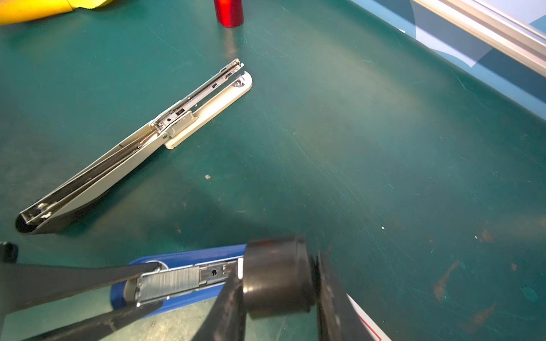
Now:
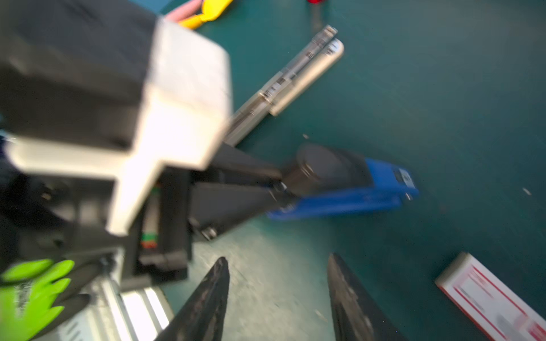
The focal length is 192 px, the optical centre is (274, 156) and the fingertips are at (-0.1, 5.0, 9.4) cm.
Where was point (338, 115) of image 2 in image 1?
[242, 154]
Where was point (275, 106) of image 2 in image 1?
[171, 138]
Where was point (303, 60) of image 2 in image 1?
[207, 90]
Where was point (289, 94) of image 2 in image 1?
[190, 126]
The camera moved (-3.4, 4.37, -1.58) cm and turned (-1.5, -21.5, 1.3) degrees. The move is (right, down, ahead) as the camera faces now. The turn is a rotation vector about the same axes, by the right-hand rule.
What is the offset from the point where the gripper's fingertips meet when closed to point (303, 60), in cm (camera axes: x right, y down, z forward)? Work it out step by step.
Same point in image 1: (207, 90)
Lens distortion: small, but non-square pixels can throw off triangulation
Depth: about 27.5 cm
Right of the camera: about 4.0 cm
Down from the camera: about -12.9 cm
Offset = (right, down, depth) - fingertips = (4.0, -12.9, 27.5) - (-0.1, 5.0, 9.4) = (4.1, -17.9, 18.1) cm
Between the fingers? no
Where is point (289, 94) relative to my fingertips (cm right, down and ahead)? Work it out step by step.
Same point in image 1: (190, 126)
Lens distortion: small, but non-square pixels can throw off triangulation
Depth: about 28.4 cm
Right of the camera: about 2.2 cm
Down from the camera: about -8.6 cm
Offset = (right, down, depth) - fingertips = (2.2, -8.6, 28.4) - (-0.1, 5.0, 9.4) = (2.3, -13.6, 19.0) cm
Between the fingers? no
